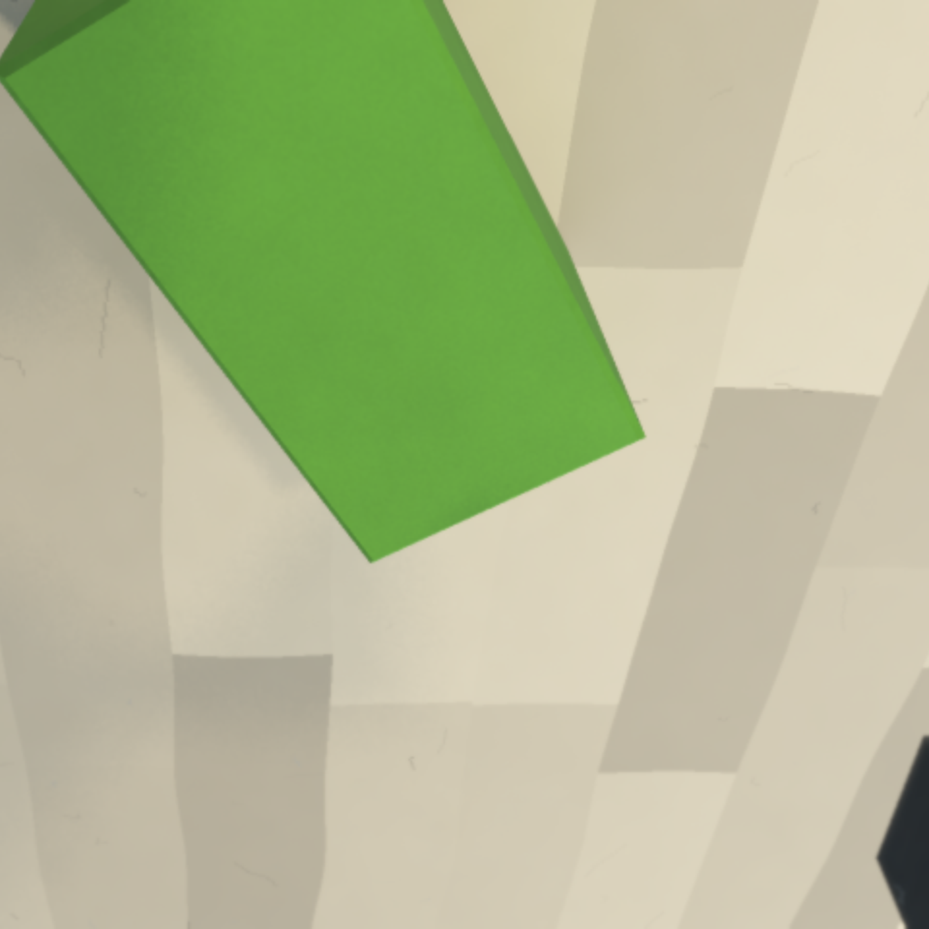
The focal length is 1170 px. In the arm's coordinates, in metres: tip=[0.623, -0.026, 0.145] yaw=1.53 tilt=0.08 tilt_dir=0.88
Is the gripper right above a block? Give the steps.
Block: pixel (337, 240)
Spot straight below the gripper: (336, 275)
Error right in the picture ~ 0.001 m
Error up in the picture ~ 0.005 m
Picture right, in the arm's axes = (cos(yaw), sin(yaw)) = (cos(1.53), sin(1.53)) = (0.041, 0.999)
Picture up, in the arm's axes = (-sin(yaw), cos(yaw)) = (-0.999, 0.041)
Move = error right * picture right + error up * picture up = 0.001 * (0.041, 0.999) + 0.005 * (-0.999, 0.041) = (-0.005, 0.001) m
Goal = tip + move = (0.623, -0.026) + (-0.005, 0.001) = (0.618, -0.025) m
Distance to move = sqrt((-0.005)**2 + 0.001**2) = 0.005 m
Lined up (within 0.02 m)? 0.005 < 0.02, so yes
